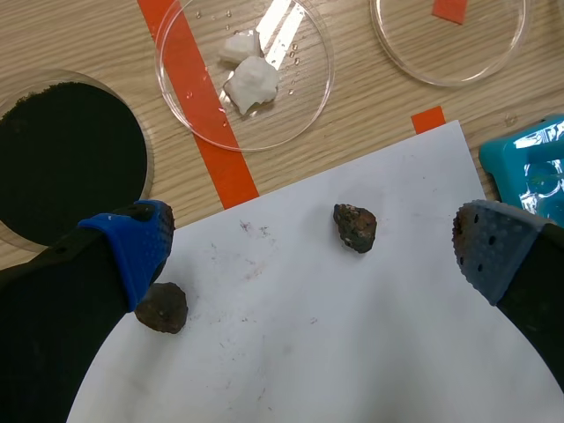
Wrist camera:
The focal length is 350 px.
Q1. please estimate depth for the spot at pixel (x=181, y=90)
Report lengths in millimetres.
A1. About 180 millimetres from the camera.

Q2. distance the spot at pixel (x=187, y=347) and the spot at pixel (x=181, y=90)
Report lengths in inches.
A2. Best guess: 5.3 inches.

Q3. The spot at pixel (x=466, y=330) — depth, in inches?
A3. Maybe 7.6 inches.

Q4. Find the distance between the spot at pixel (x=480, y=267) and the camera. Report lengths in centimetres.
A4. 9.6 centimetres.

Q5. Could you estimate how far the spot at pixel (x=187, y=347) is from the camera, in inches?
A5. Maybe 7.1 inches.

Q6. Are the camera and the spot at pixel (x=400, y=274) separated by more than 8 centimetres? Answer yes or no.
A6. Yes.

